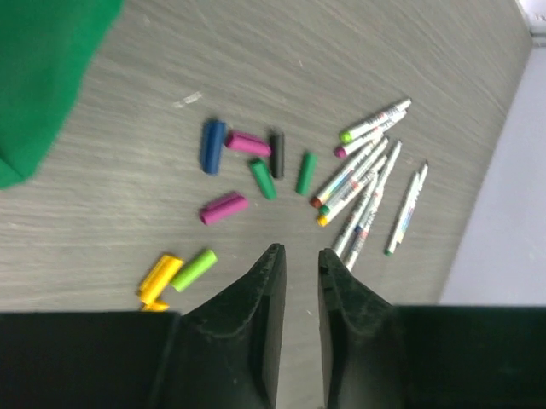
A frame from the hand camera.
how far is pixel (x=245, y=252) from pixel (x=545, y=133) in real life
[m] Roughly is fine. 0.66 meters
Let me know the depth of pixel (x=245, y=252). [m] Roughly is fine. 0.35 meters
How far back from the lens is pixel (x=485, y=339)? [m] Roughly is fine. 0.03 meters
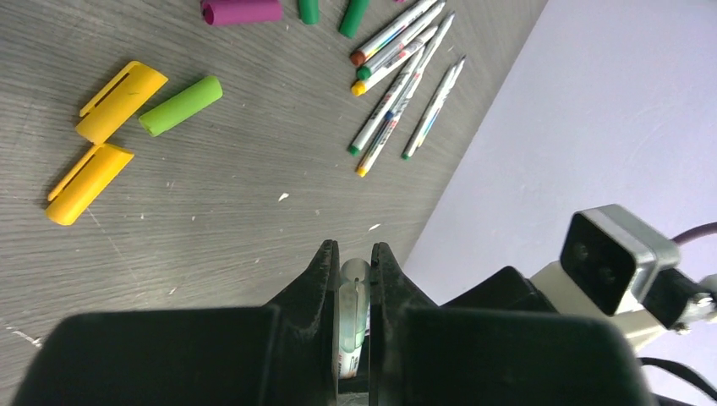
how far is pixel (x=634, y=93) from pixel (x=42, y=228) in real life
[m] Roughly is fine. 0.80 meters
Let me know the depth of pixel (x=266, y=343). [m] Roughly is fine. 0.04 meters
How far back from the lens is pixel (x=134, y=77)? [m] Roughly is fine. 0.15 meters
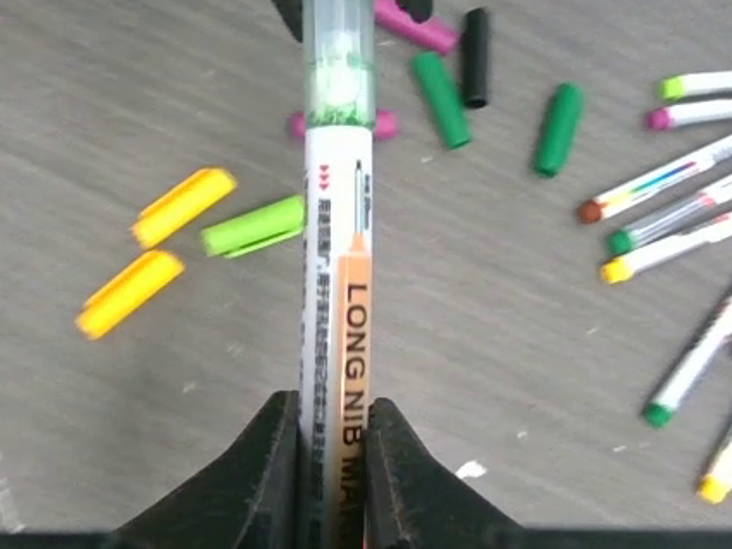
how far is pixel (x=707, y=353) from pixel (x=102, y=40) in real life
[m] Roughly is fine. 0.28 meters
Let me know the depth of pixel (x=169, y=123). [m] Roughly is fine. 0.30 meters
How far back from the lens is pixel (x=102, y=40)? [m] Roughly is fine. 0.30 meters
